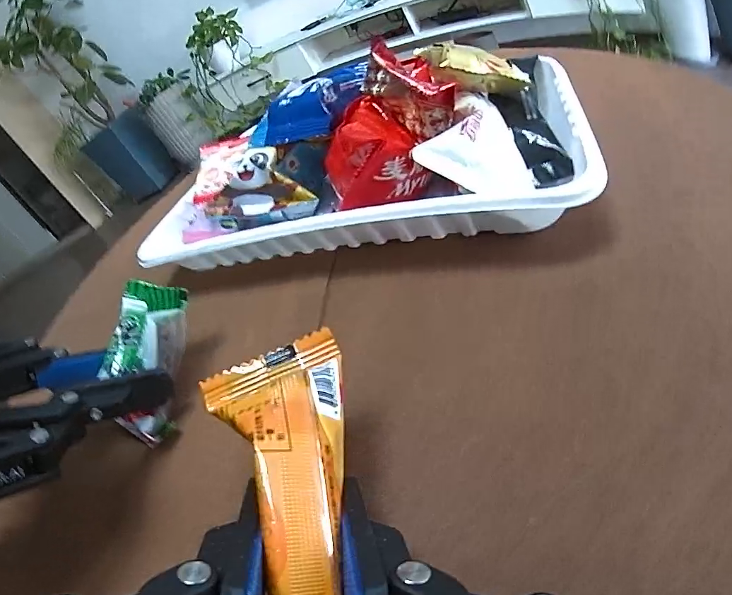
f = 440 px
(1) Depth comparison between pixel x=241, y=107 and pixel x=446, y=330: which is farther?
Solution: pixel x=241, y=107
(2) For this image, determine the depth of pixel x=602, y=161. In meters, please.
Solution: 0.164 meters
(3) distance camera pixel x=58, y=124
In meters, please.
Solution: 2.189 meters
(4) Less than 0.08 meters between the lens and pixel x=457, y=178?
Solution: no
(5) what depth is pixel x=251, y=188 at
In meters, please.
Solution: 0.240 meters
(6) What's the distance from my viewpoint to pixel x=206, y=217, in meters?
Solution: 0.268 meters
